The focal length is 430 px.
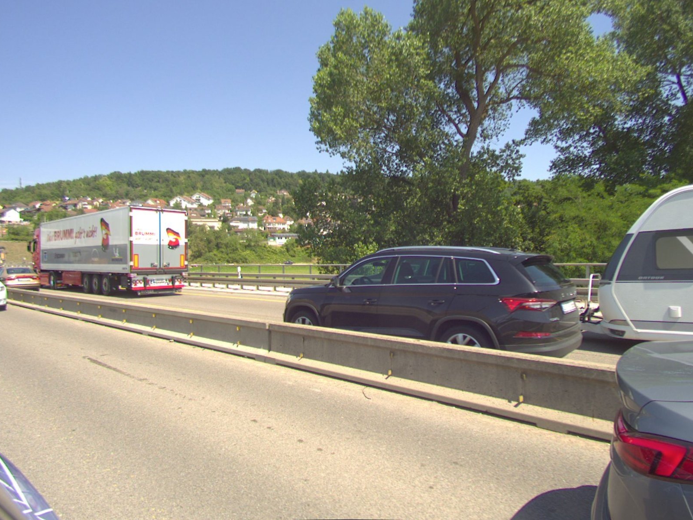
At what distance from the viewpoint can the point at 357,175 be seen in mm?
33073

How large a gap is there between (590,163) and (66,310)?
39.2 metres

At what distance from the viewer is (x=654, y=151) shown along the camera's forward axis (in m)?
37.8

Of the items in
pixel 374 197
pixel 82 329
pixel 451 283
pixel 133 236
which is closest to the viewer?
pixel 451 283

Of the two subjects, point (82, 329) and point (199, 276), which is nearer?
point (82, 329)

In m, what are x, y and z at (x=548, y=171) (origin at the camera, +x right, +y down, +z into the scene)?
(19.56, -8.31, 41.51)

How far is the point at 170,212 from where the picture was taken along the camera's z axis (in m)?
19.4

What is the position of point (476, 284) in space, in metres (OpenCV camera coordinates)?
(1.55, 0.29, 5.14)

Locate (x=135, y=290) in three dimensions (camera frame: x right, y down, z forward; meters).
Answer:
(-9.42, 1.31, 19.44)

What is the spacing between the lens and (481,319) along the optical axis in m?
4.90

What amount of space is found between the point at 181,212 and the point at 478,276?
17348 millimetres

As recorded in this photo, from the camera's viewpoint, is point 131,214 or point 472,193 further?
point 472,193

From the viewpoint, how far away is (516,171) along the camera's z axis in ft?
91.6

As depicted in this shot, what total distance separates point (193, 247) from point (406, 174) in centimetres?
1847

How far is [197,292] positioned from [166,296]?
9.35ft

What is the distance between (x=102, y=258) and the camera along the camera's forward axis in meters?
20.4

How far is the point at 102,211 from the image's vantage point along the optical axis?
20108 mm

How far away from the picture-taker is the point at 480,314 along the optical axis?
4794mm

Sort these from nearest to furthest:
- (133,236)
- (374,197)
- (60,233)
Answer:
(133,236) → (60,233) → (374,197)

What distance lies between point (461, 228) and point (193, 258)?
50.5 ft

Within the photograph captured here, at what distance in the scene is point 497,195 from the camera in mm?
24767

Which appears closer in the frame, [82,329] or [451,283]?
[451,283]

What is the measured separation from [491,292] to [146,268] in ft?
56.2
